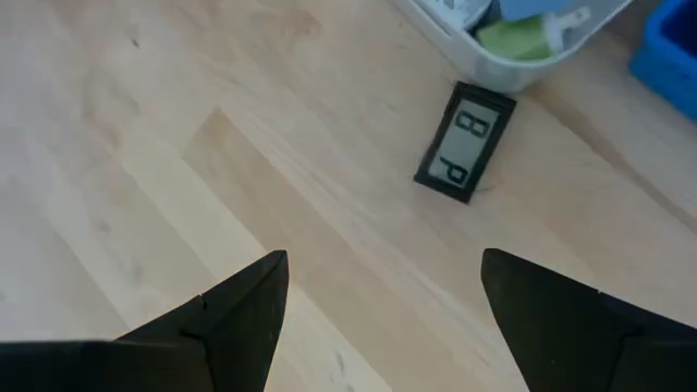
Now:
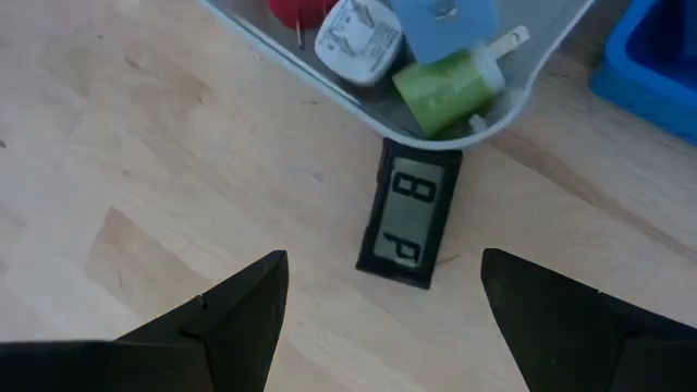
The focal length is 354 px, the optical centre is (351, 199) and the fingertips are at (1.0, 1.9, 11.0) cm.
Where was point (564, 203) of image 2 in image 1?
[587, 158]
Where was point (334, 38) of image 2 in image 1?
out of view
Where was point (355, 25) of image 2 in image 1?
out of view
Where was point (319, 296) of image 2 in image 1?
[375, 202]
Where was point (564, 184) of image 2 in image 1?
[592, 144]
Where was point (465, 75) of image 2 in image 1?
[535, 38]
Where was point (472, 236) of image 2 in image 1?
[508, 173]
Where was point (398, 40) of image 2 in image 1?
[489, 2]
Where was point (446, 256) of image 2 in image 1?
[484, 187]
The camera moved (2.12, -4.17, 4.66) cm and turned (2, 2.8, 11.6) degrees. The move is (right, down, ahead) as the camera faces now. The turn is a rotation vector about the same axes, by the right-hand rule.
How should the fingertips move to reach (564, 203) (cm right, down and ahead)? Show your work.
In image 1: (587, 158)
Lens distortion: small
Without the rotation = (587, 158) rotated by (-2, -2.8, -11.6) degrees = (550, 128)
Disparity in y = 128 - 203 = -75 px
Pixels from centre = 128 - 199 = -71 px
Depth = (focal length * move down - pixels from centre * move ahead) / disparity = (354 * (-4.17) - (-71) * 4.66) / (-75) = (-1476.18 - (-330.86)) / (-75) = -1145.32 / (-75) = 15.3 cm
Right of the camera = (x - centre x) * depth / focal length = (564 - 351) * 15.3 / 354 = 9.2 cm
Down from the camera = (y - centre y) * depth / focal length = (203 - 199) * 15.3 / 354 = 0.2 cm
Offset = (right, down, depth) - fingertips = (9.2, 0.2, 15.3) - (1.0, 1.9, 11.0) = (8.2, -1.7, 4.3) cm
Would the fingertips close on that exact spot? no
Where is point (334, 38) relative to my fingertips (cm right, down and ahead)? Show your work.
In image 1: out of view, so can't triangulate
Estimated depth ~ 13.2 cm
Right of the camera = (x - centre x) * depth / focal length = (334 - 351) * 13.2 / 354 = -0.6 cm
Down from the camera = (y - centre y) * depth / focal length = (38 - 199) * 13.2 / 354 = -6.0 cm
Offset = (right, down, depth) - fingertips = (-0.6, -6.0, 13.2) - (1.0, 1.9, 11.0) = (-1.6, -7.9, 2.2) cm
Would the fingertips close on that exact spot? no
